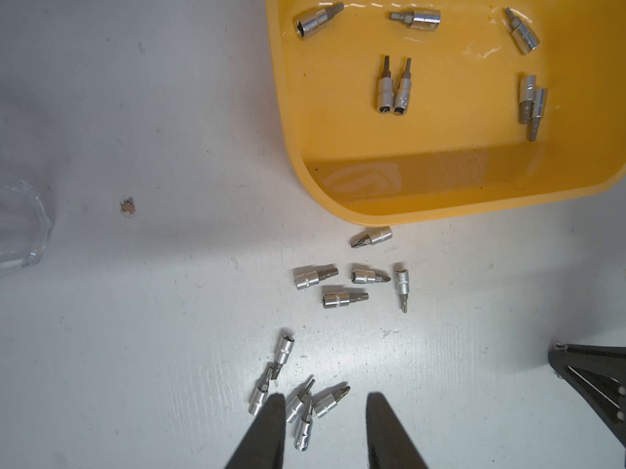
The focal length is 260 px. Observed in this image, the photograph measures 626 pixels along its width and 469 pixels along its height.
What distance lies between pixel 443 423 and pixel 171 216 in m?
0.289

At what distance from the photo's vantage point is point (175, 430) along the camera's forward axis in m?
0.185

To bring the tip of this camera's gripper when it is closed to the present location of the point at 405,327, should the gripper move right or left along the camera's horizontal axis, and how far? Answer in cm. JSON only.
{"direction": "right", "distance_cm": 8.4}

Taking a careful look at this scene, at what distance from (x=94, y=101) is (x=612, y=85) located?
14.13 inches

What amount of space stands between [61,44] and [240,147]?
0.119m

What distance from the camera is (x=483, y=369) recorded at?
0.253m

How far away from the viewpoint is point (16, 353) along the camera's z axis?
0.159m

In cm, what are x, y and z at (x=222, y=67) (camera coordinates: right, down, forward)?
(-6.3, -10.8, 18.1)

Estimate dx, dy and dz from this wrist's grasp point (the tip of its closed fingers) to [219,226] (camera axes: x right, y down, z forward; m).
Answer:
(-0.063, -0.058, 0.093)

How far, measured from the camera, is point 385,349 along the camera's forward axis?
0.226 metres

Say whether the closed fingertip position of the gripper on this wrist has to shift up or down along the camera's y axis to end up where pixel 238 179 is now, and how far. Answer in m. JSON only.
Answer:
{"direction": "up", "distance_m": 0.090}

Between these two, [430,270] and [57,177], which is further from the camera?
[430,270]

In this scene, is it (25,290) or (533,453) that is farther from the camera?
(533,453)

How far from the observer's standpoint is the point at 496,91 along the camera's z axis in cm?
23.8

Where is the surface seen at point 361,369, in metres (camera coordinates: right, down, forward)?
(0.040, 0.107, 0.221)

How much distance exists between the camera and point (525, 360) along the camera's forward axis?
26.4 centimetres

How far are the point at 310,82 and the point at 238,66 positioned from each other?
0.052 metres

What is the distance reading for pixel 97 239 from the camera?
6.57 inches

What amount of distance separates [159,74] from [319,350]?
0.219 meters

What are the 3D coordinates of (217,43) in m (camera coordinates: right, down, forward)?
(-0.066, -0.122, 0.179)

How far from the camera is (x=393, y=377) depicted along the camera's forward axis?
23.0 cm

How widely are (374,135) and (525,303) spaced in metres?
0.212

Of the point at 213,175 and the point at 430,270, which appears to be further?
the point at 430,270

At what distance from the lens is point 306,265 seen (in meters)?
0.206

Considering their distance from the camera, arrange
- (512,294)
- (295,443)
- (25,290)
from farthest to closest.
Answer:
1. (512,294)
2. (295,443)
3. (25,290)

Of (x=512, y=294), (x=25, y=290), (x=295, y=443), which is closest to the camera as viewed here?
(x=25, y=290)

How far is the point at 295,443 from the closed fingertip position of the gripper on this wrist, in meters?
0.157
